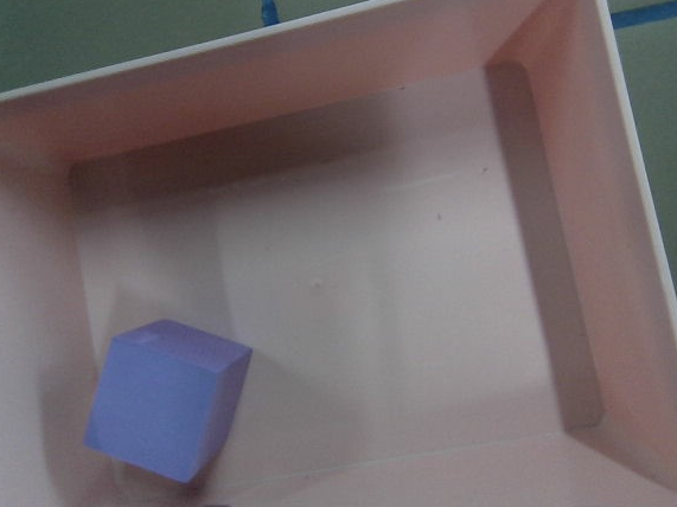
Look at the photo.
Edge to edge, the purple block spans 7.9 cm.
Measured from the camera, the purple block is 28.7 cm away.
